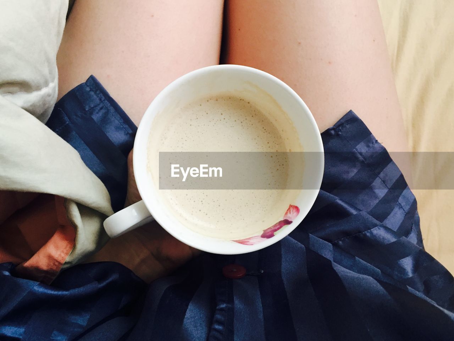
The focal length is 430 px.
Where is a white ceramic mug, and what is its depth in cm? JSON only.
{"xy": [193, 92], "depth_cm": 24.1}
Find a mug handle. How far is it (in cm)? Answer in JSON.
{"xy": [127, 219], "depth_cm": 21.5}
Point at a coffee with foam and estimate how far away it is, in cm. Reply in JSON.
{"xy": [224, 136], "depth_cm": 25.3}
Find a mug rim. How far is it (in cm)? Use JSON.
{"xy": [144, 140], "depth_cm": 22.4}
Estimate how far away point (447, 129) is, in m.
0.341
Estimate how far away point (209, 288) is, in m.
0.254
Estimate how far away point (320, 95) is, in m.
0.272
